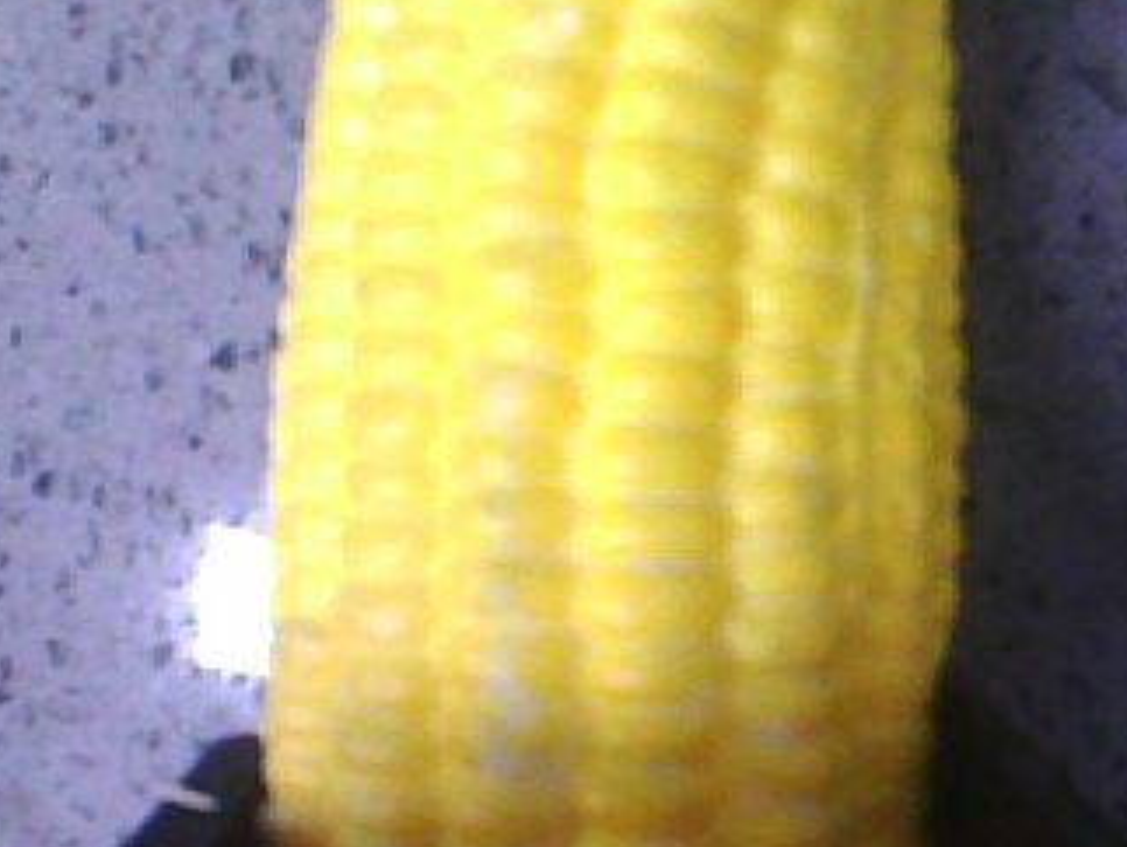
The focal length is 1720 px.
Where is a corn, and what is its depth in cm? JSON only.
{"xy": [617, 425], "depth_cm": 9.7}
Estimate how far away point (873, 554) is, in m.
0.102
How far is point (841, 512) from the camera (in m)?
0.099
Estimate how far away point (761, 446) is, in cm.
9.8
